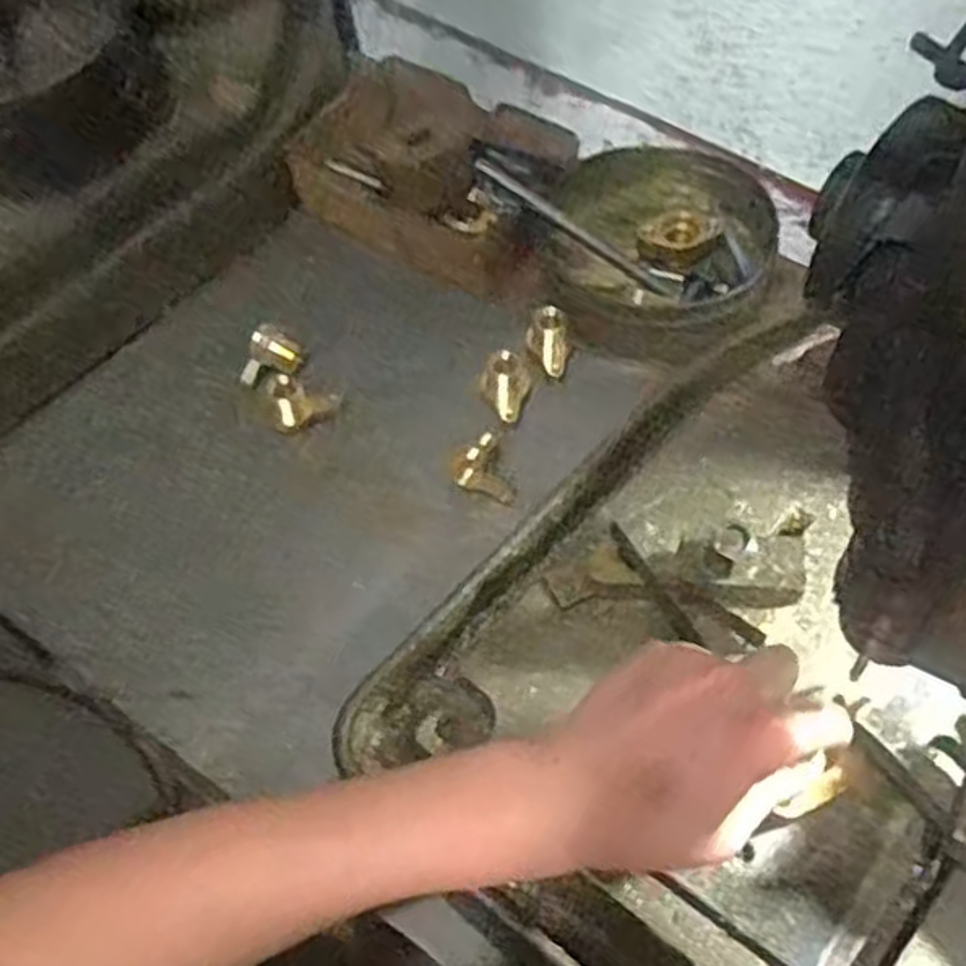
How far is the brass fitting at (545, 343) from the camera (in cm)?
66.1
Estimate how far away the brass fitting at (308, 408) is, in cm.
63.8
